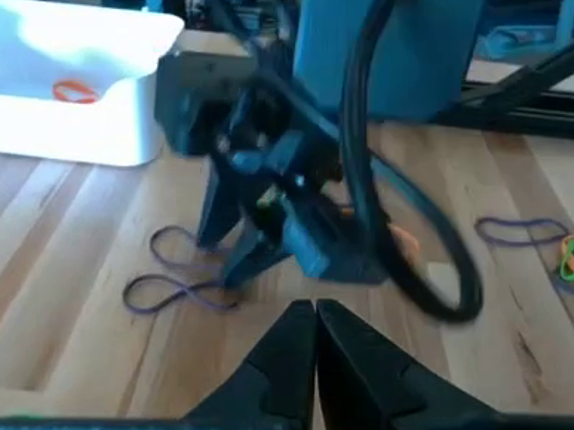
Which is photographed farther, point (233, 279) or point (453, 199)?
point (453, 199)

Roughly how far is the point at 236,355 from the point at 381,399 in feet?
0.728

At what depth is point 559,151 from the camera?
48.2 centimetres

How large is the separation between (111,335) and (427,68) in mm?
221

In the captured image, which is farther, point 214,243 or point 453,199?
point 453,199

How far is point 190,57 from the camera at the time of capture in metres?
0.233

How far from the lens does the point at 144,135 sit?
382 millimetres

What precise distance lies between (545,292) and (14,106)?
16.12 inches

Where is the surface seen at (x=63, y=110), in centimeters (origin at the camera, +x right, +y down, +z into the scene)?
(-16.9, -7.9, 36.1)

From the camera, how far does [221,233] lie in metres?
0.325

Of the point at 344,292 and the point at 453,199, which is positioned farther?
the point at 453,199

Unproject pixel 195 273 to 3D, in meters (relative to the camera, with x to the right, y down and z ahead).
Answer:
(-0.061, 0.039, 0.317)

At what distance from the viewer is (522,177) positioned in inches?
17.36

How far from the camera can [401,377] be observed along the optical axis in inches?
2.67

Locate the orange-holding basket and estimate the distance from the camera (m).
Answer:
(42, 80), 0.480 m

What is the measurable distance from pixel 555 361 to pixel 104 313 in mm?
275

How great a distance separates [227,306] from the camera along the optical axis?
11.75 inches

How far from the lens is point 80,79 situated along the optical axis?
19.13 inches
